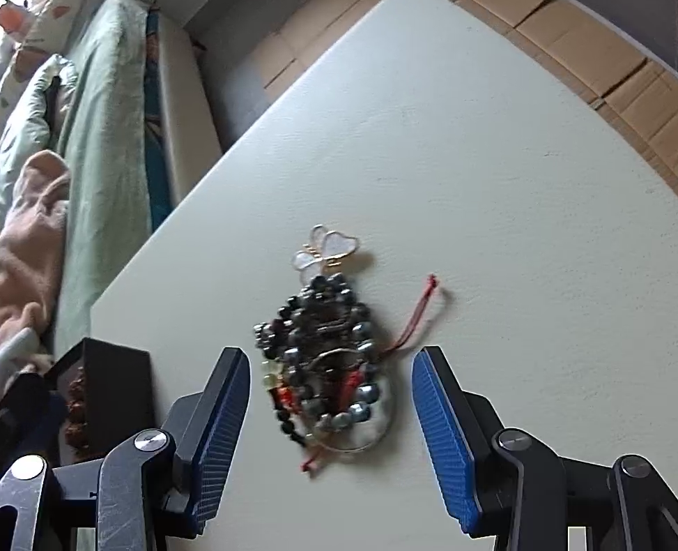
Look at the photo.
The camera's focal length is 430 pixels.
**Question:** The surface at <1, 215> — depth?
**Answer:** 28.9 inches

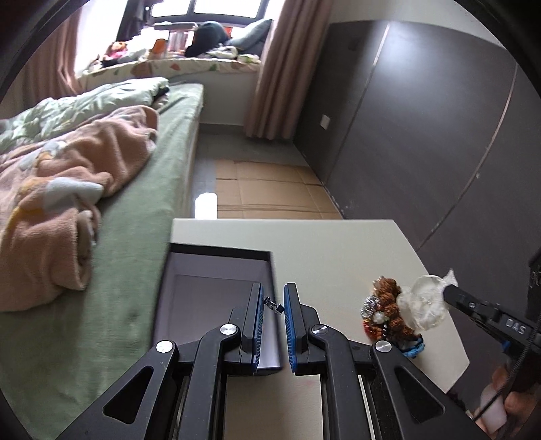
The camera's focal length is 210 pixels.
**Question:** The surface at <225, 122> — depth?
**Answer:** 59.0 inches

